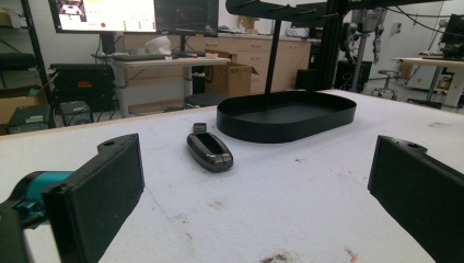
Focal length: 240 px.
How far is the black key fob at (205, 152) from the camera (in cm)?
29.2
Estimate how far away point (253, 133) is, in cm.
33.3
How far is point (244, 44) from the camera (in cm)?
279.6
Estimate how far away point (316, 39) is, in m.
3.450
